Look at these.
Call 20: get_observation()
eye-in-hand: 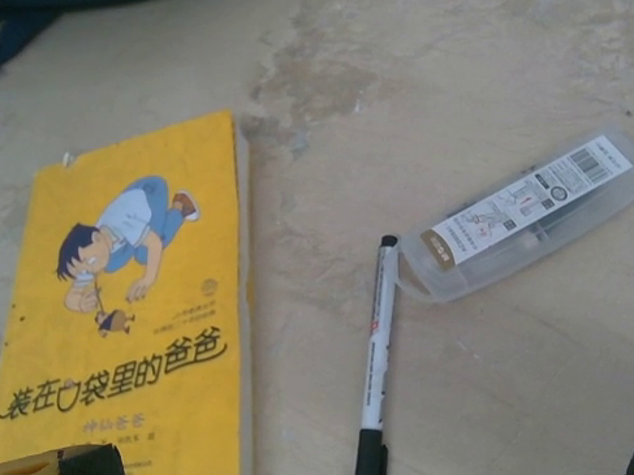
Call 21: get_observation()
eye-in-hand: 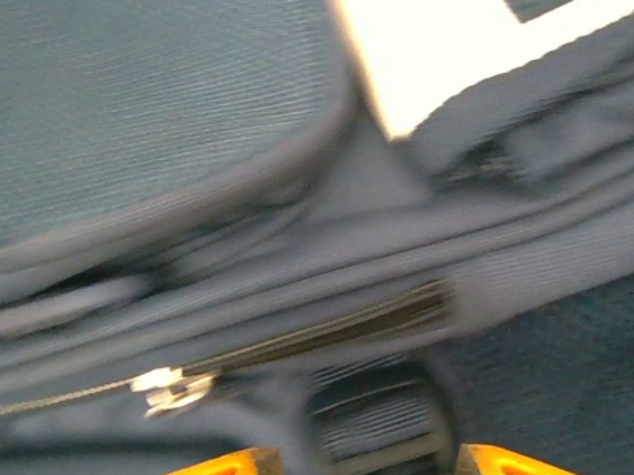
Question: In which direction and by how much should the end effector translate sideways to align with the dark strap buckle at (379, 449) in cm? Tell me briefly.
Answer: Roughly 0.2 cm to the right.

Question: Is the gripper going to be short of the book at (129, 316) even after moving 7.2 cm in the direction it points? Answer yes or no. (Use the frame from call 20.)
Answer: yes

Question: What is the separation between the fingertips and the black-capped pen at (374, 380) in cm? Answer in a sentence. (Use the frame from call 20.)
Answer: The fingertips are 15.5 cm from the black-capped pen at (374, 380).

